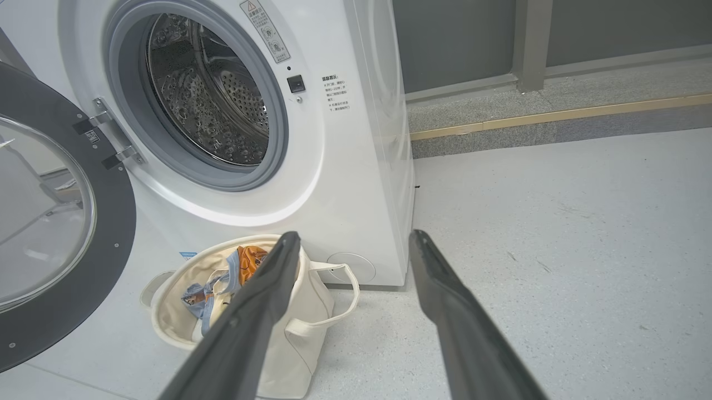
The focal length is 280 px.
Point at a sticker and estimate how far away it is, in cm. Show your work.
Pixel: (335, 84)
Opposite edges: (332, 74), (340, 110)
Size in pixels = √((340 − 332)² + (110 − 74)²) = 37 px
Actual size ≈ 4.8 cm
Distance = focal length × actual size / size in pixels = 280 × 4.8 / 37 = 36.3 cm
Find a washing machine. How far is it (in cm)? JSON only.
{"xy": [273, 156], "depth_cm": 48.8}
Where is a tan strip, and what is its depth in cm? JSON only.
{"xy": [475, 126], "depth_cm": 98.8}
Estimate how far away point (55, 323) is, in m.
0.428
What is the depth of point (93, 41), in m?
0.425
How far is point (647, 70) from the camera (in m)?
0.965
